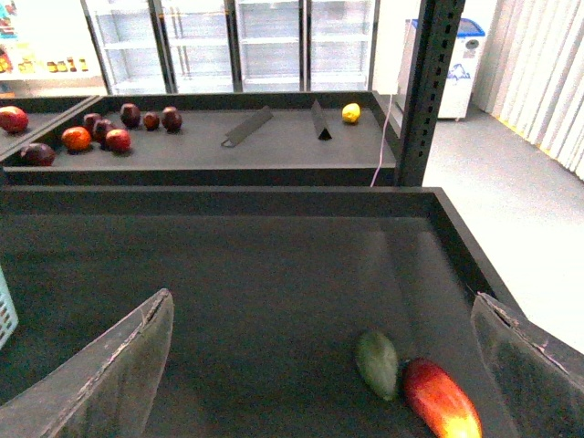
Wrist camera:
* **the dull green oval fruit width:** 2 in
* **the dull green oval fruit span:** 4 in
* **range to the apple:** 17 in
